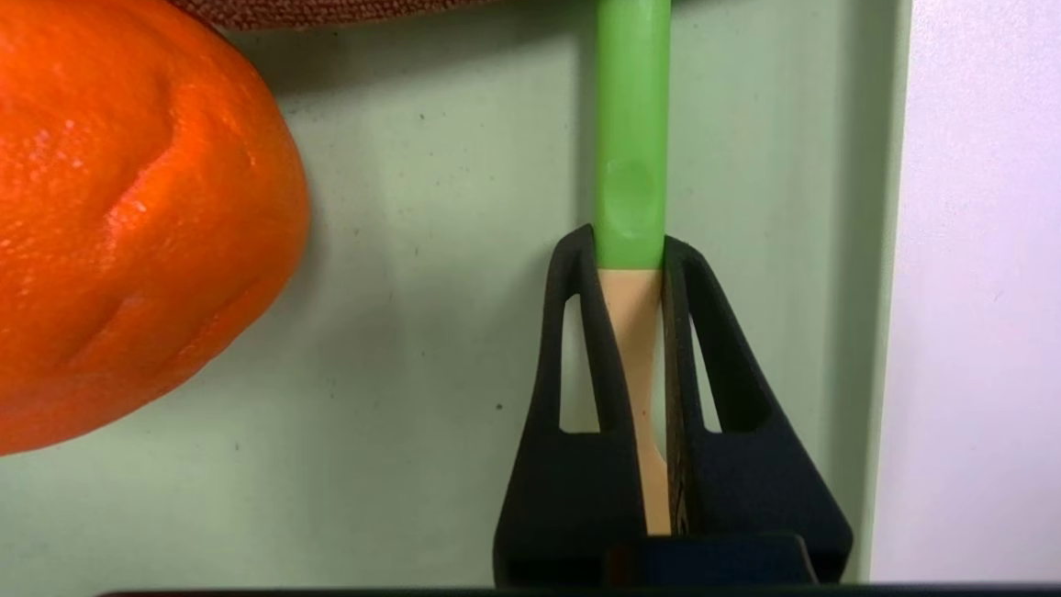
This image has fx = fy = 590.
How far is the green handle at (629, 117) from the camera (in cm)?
10.8
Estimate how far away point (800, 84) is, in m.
0.124
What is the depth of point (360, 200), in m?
0.131
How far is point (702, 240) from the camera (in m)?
0.133
